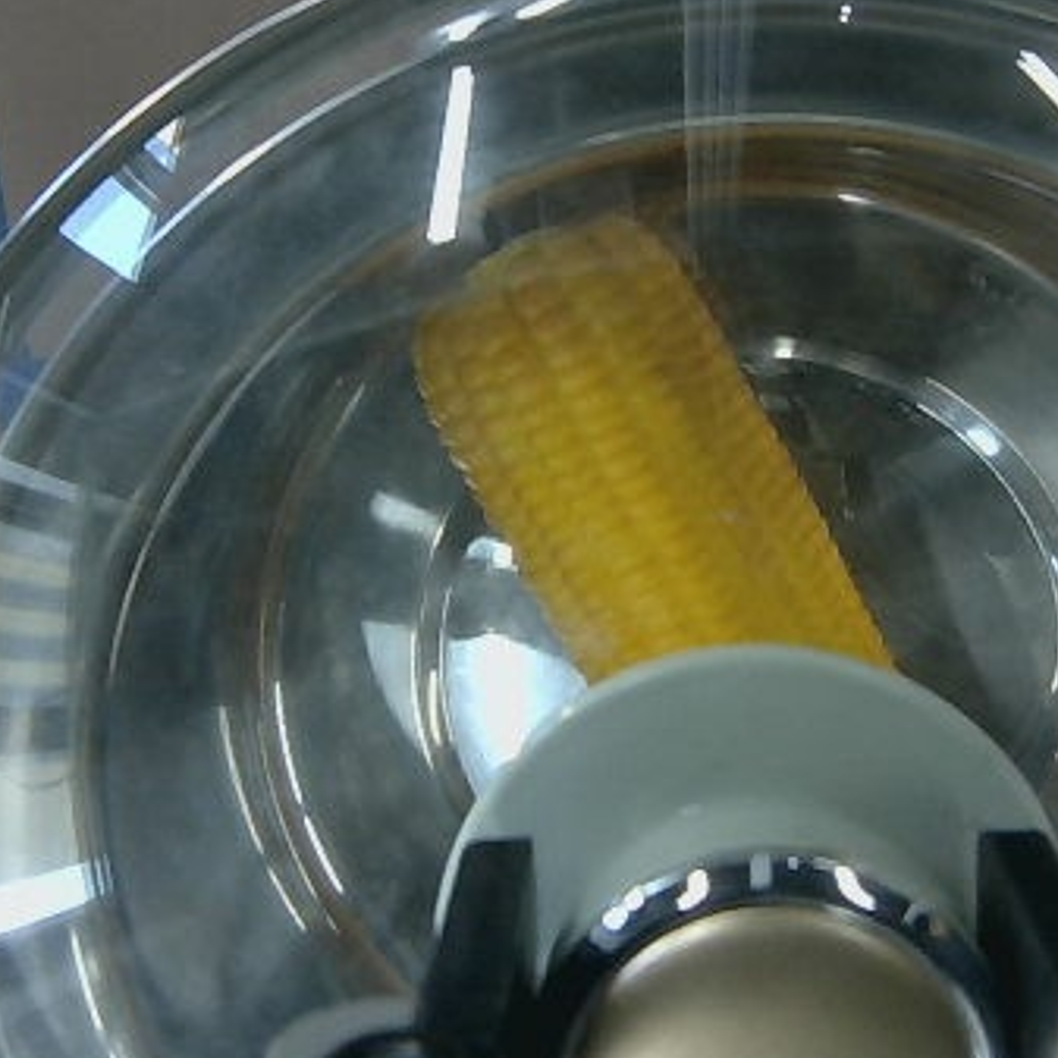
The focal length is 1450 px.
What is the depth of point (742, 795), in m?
0.152
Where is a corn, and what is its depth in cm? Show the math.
Position in the image: (591, 406)
Edge pixels: (515, 555), (765, 417)
Size in the image = √((765 − 515)² + (555 − 417)²) = 286 px
True size ≈ 4.9 cm
Depth = focal length × true size ÷ size in the image = 1450 × 4.9 ÷ 286 = 24.8 cm
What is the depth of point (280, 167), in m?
0.197
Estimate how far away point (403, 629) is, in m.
0.286
